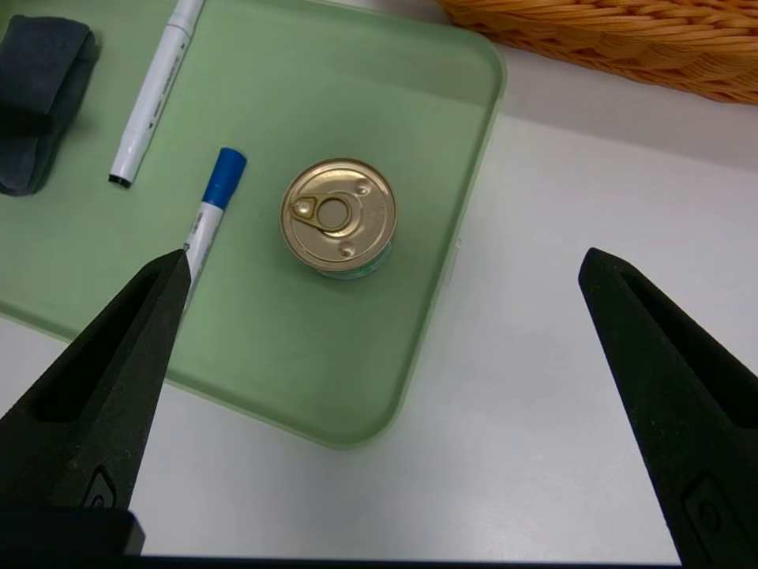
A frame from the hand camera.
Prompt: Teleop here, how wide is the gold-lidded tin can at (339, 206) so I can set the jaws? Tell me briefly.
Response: The gold-lidded tin can at (339, 206) is approximately 6.5 cm in width.

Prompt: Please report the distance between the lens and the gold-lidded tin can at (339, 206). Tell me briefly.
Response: From the viewpoint of this photo, the gold-lidded tin can at (339, 206) is 28.9 cm away.

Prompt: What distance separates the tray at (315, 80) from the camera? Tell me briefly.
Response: In this image, the depth of the tray at (315, 80) is roughly 34.4 cm.

